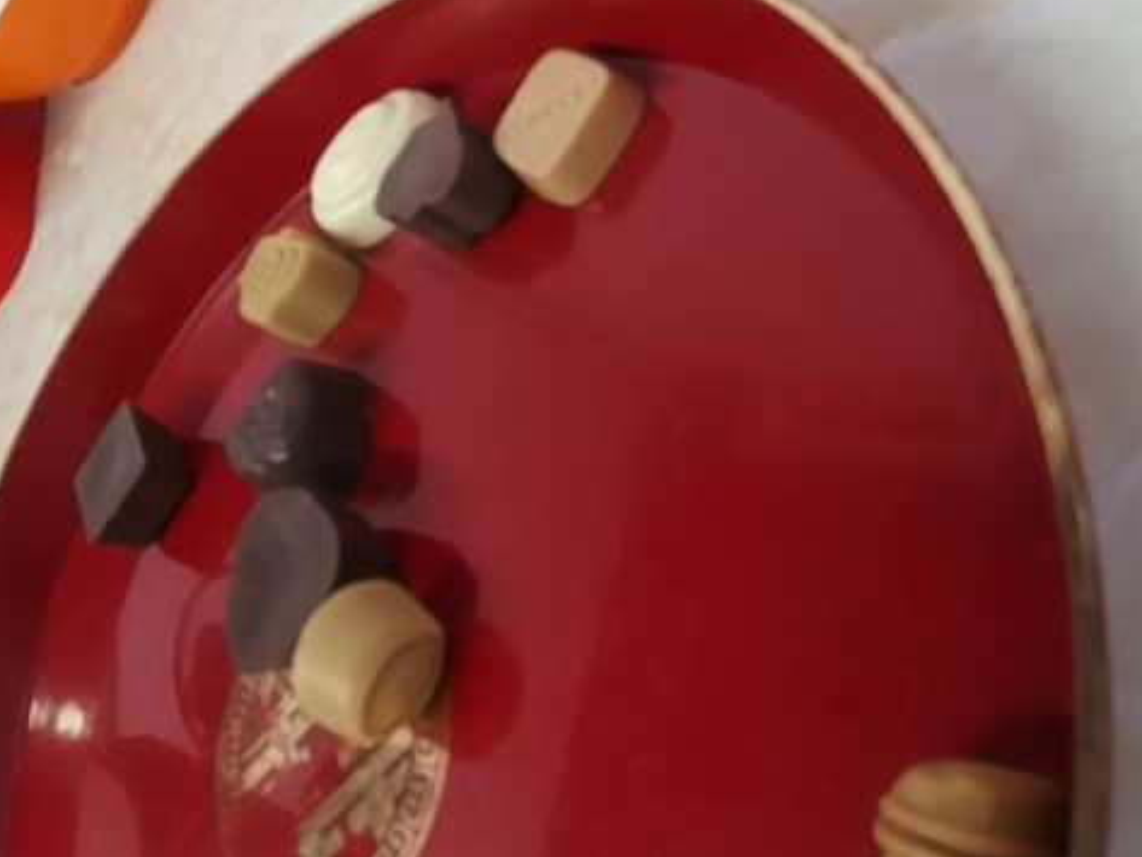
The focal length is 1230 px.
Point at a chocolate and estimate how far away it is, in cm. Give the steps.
Position in the image: (133, 486)
Edge pixels: (96, 542), (168, 427)
Span in the image = √((168 − 96)² + (542 − 427)²) = 136 px
Physical span ≈ 3.2 cm
Distance = focal length × physical span / span in the image = 1230 × 3.2 / 136 = 28.9 cm
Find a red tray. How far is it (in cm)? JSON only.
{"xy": [730, 498], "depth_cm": 17.5}
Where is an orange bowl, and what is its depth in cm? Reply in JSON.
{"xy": [47, 3], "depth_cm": 40.9}
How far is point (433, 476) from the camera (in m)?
0.223
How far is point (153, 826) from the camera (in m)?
0.247
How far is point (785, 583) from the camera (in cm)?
16.4
